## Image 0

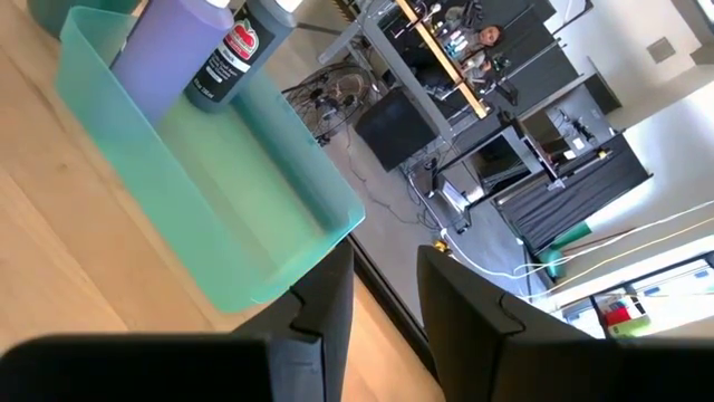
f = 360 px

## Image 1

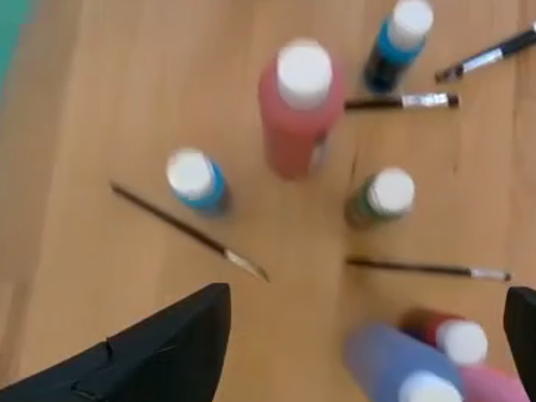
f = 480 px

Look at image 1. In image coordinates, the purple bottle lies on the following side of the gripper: right.
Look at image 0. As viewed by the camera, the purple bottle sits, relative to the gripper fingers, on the left.
